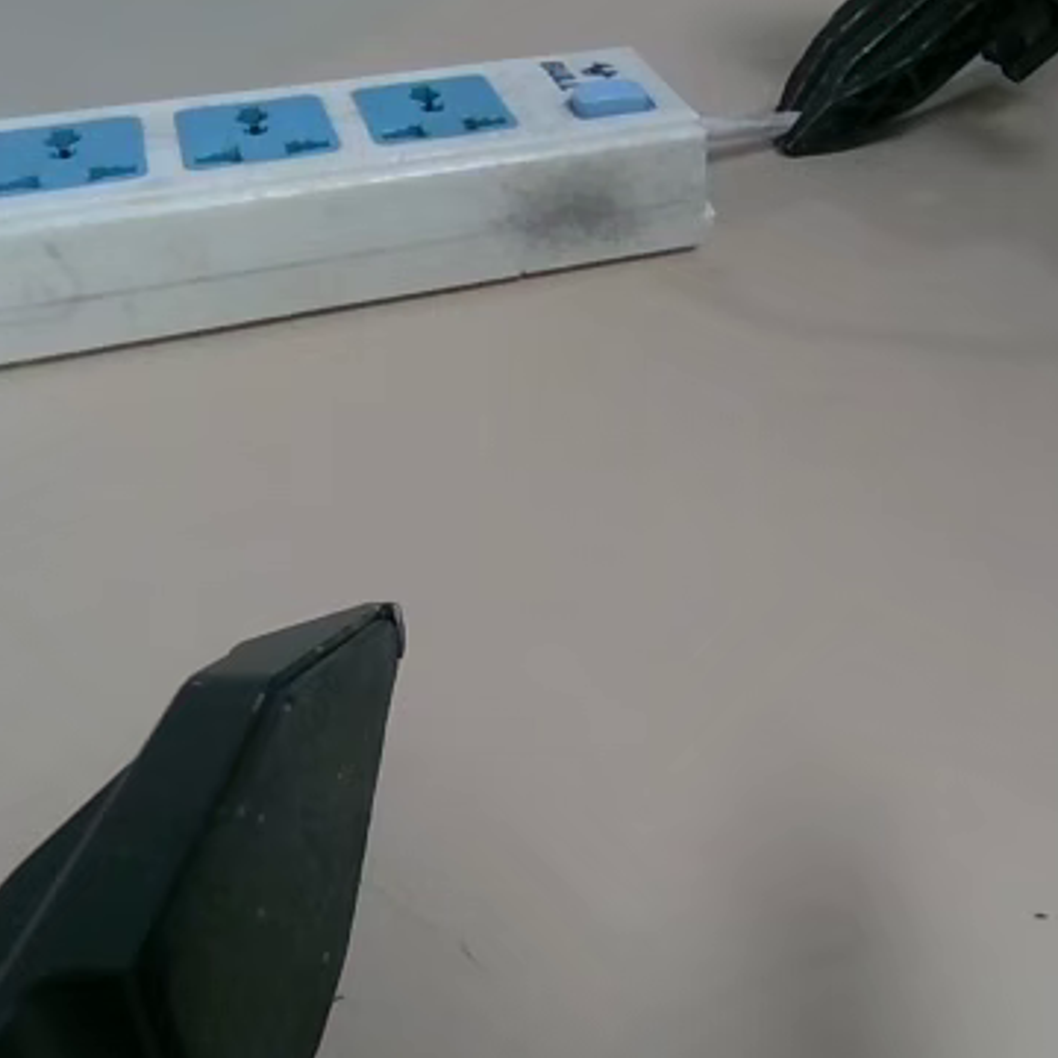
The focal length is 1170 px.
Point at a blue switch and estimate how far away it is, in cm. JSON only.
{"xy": [598, 98], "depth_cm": 27.4}
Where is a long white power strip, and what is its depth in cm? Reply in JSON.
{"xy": [110, 227], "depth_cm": 23.5}
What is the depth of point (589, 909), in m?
0.159
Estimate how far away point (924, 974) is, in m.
0.155
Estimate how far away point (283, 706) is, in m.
0.076
